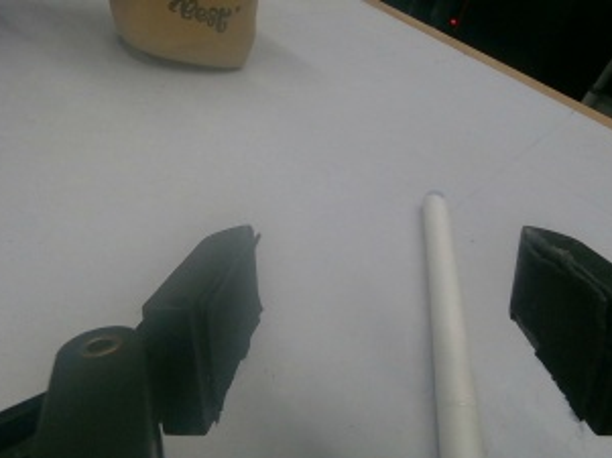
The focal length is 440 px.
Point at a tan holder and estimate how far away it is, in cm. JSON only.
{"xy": [188, 31], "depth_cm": 24.3}
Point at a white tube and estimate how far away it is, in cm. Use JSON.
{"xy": [448, 326], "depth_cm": 16.2}
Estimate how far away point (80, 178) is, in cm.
18.4
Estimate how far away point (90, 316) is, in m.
0.141
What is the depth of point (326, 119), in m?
0.273
